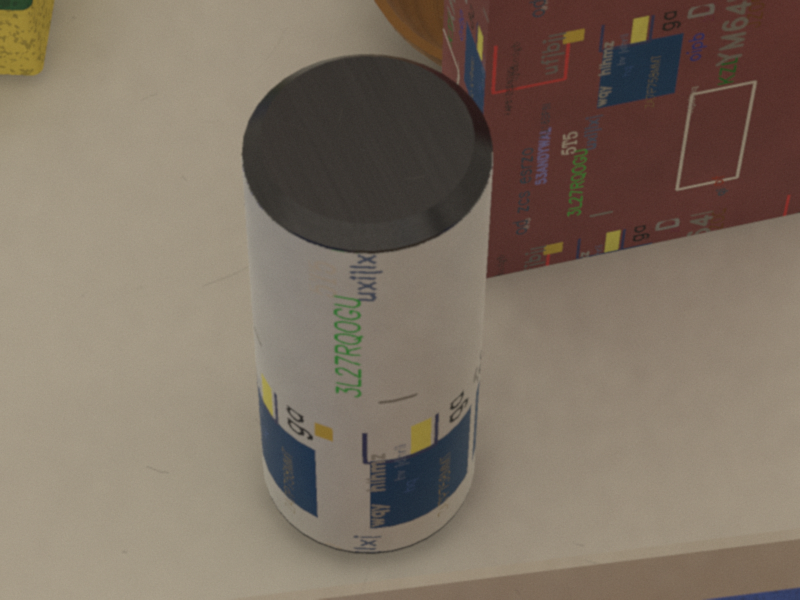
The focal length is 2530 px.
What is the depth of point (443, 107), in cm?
53.5
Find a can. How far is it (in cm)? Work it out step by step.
Pixel: (367, 296)
Opposite edges: (252, 304), (483, 304)
Span in the image = 483 - 252 = 231 px
Real span: about 5.1 cm
Distance = focal length * real span / span in the image = 2530 * 5.1 / 231 = 55.9 cm
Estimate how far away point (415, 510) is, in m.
0.609
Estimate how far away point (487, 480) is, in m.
0.638
